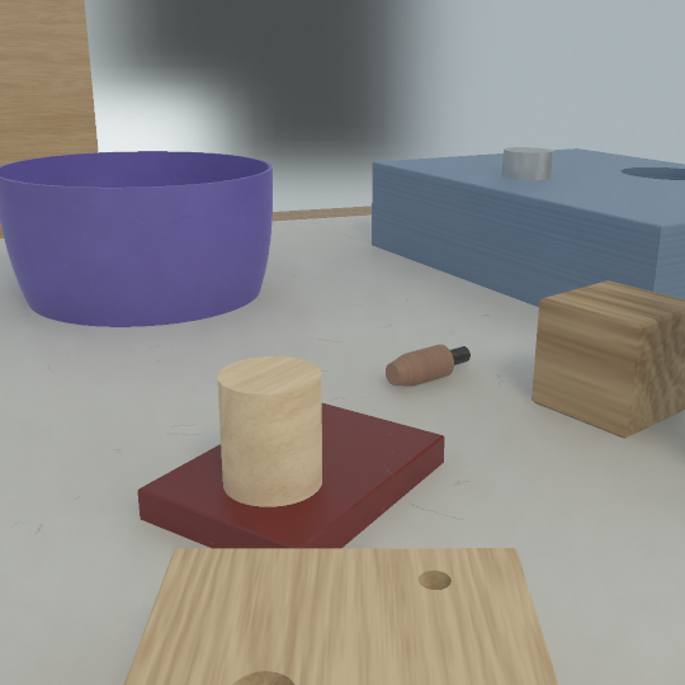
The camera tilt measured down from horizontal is 19°.
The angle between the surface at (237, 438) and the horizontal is 90°.
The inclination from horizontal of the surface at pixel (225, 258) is 83°.
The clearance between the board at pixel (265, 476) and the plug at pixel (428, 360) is 34 mm.
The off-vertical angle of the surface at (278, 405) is 0°.
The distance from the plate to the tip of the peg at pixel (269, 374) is 27 mm.
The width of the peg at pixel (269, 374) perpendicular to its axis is 23 mm.
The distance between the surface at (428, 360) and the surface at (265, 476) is 100 mm.
